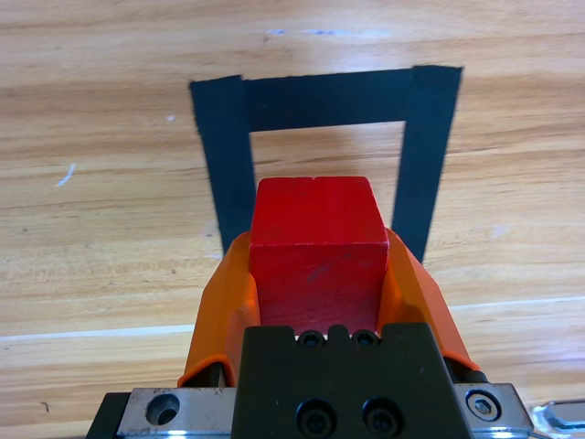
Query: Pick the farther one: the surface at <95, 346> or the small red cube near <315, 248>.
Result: surface at <95, 346>
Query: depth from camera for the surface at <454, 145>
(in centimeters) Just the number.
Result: 15.1
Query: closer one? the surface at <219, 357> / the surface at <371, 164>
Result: surface at <219, 357>
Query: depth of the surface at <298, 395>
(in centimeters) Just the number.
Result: 6.4
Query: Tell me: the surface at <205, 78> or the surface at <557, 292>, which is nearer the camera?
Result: surface at <205, 78>
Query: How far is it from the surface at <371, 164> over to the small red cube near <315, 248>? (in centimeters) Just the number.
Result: 6.7
